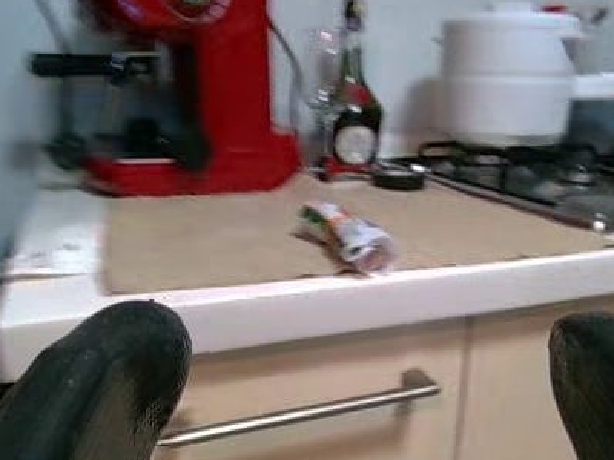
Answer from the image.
> Judging from the image, how far is the dark bottle at (352,114) from the red coffee machine at (163,62)?
~269 millimeters
> Ranking the dark bottle at (352,114) and the point at (258,154) by distance from the camera, which comes out farther?
the dark bottle at (352,114)
> Between the white pot at (508,68) and the beige mat at (277,230), what's closest to the camera?
the beige mat
> Where along the depth axis is the metal handle at (301,411), counting from the camera?
~434 millimeters
> The red coffee machine at (163,62) — depth?
~781 millimeters
> Is the point at (467,377) farther from the camera than the point at (541,195)?
no
> What is the depth value of the small crumpled wrapper at (343,233)?
~461 millimeters
